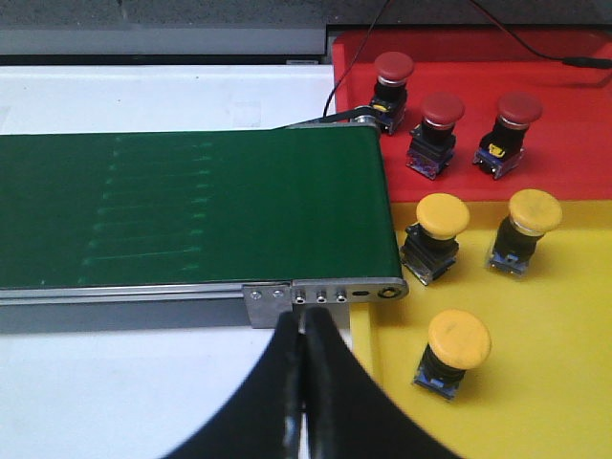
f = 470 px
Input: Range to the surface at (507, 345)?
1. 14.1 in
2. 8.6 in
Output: 1.
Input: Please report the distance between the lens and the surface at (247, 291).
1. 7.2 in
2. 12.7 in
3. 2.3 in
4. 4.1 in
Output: 2.
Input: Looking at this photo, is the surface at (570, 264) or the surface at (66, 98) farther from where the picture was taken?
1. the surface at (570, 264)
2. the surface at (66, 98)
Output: 2.
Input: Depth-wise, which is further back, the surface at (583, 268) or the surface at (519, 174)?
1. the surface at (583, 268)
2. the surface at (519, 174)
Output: 2.
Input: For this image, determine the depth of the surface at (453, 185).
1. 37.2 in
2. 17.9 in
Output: 2.
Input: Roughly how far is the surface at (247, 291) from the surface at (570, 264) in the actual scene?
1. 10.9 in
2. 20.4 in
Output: 1.
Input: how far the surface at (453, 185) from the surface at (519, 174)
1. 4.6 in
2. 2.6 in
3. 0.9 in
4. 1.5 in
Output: 2.
